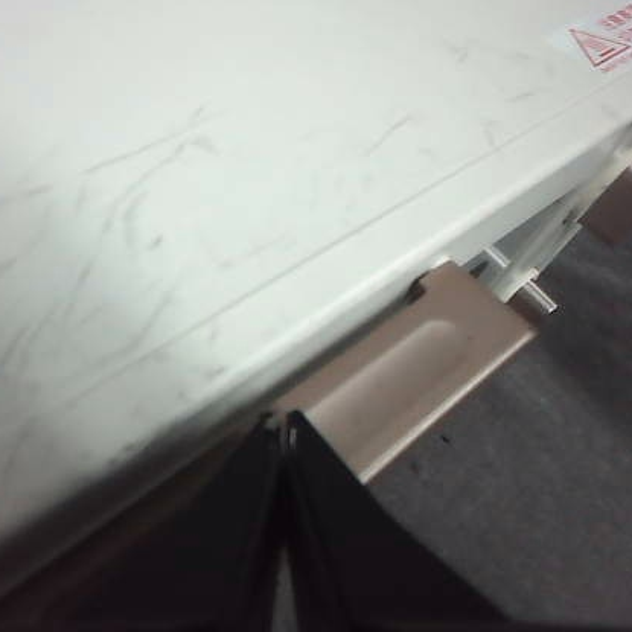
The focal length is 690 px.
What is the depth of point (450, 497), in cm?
33.8
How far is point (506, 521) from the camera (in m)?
0.336
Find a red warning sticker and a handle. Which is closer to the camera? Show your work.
Red warning sticker: at (619, 38), depth ≈ 21.5 cm
Handle: at (425, 366), depth ≈ 14.6 cm
Comparison: 14.6 < 21.5
Closer: handle
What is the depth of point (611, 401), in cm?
39.2
